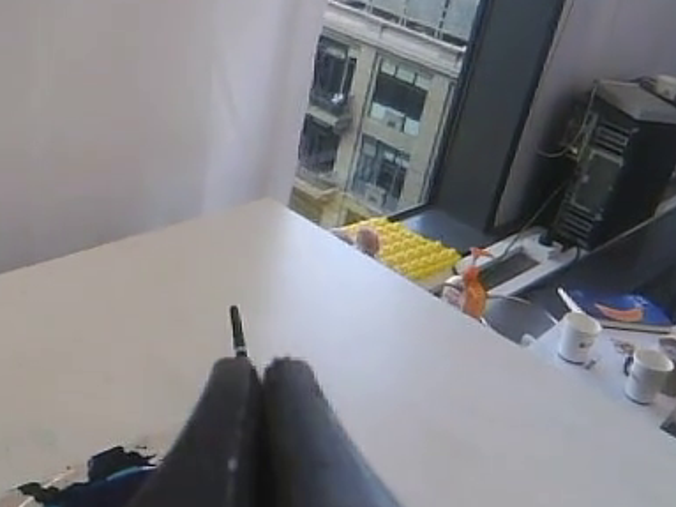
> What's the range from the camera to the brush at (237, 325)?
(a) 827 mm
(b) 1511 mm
a
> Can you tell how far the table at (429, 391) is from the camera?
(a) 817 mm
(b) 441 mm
a
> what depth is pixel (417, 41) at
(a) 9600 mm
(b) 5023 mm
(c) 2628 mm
c
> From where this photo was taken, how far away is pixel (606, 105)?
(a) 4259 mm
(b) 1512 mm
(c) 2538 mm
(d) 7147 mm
c
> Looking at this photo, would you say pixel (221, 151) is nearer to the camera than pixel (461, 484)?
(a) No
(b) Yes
a
